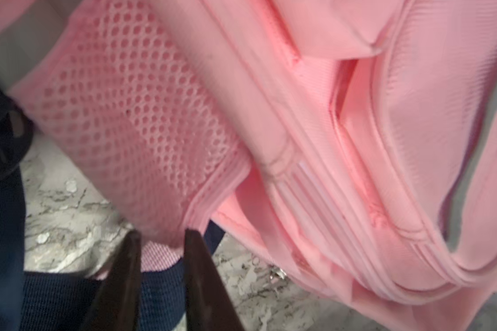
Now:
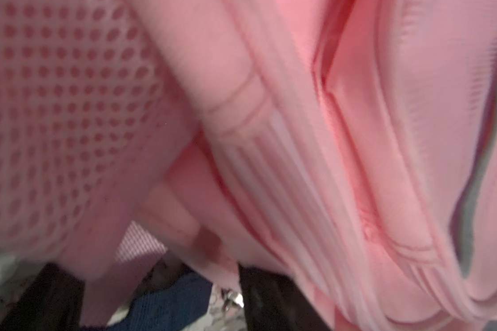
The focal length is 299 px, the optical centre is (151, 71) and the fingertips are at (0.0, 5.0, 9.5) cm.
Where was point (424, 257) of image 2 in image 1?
[417, 237]
